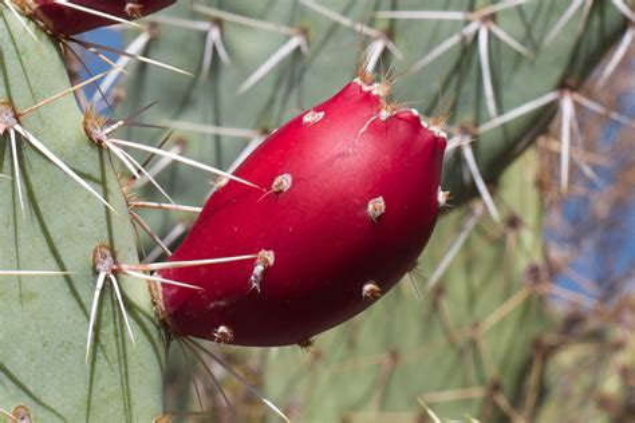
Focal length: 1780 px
How wide do my fingers need to spread to hold the red cactus fruit at (311,224)? In cm, please. Leave out the unit.
Answer:
3.6
Compute the real length of the red cactus fruit at (311,224). In cm, please. Leave out the unit.
Answer:
6.2
